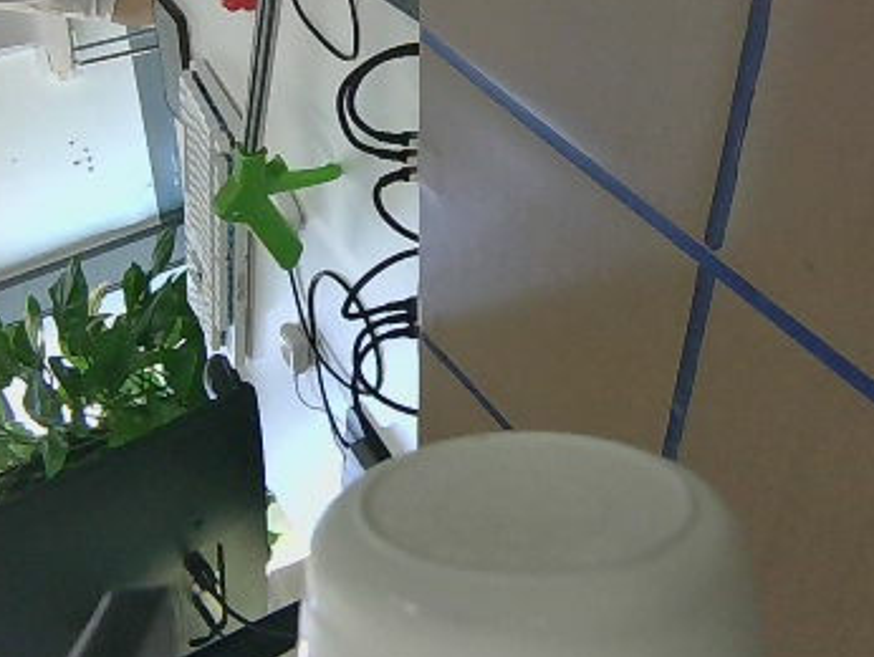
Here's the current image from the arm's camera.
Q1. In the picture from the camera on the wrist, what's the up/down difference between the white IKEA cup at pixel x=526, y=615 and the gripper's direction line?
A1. up 13 millimeters

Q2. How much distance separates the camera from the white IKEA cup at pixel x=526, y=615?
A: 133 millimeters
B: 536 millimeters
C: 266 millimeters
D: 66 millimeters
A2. A: 133 millimeters

